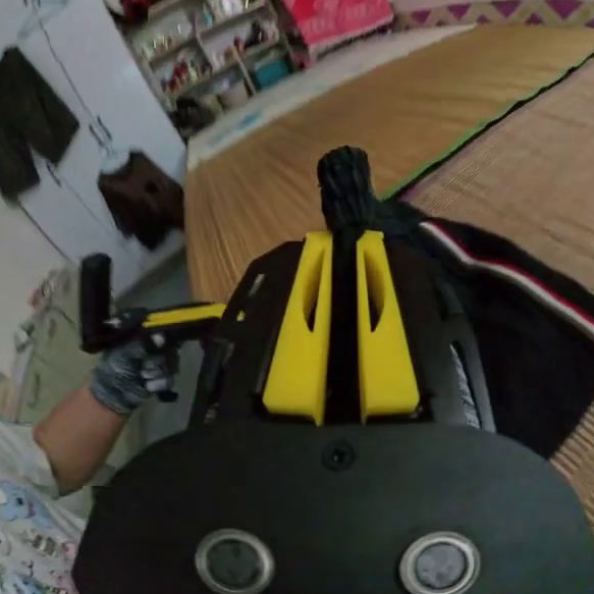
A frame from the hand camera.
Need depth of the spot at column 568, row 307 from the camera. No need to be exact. 20 cm
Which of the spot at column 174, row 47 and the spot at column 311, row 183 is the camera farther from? The spot at column 174, row 47
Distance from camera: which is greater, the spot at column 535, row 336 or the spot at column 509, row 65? The spot at column 509, row 65
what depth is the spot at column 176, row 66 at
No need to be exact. 176 cm
